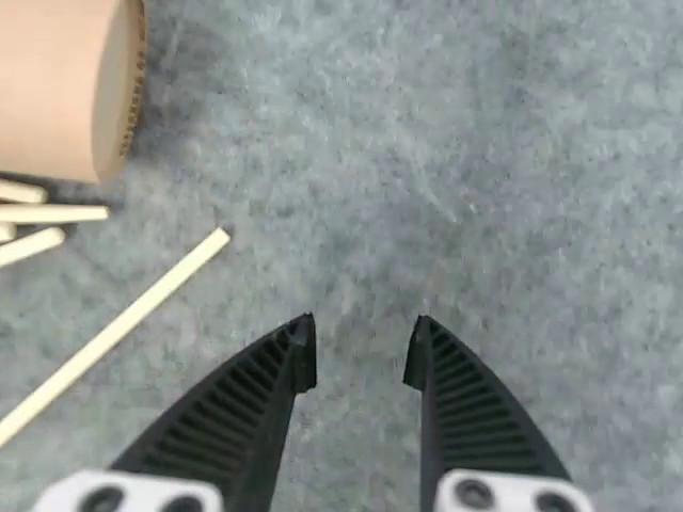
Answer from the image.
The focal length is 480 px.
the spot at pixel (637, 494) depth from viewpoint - 0.168 m.
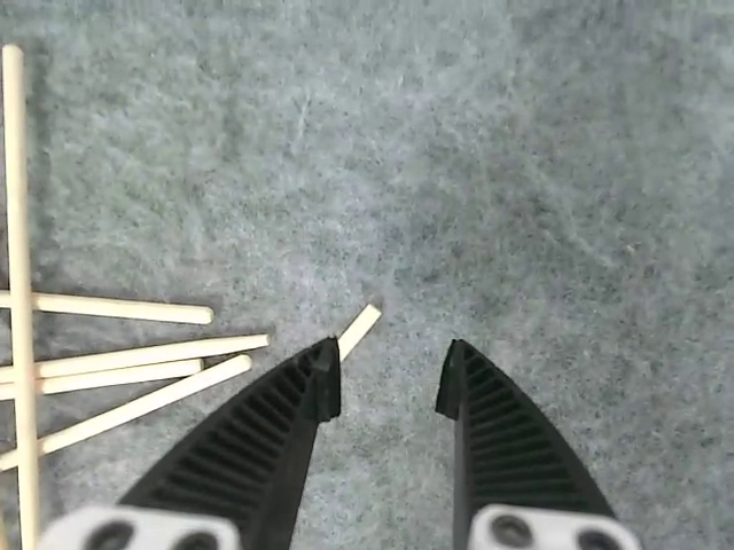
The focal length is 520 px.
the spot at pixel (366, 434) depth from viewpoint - 0.175 m.
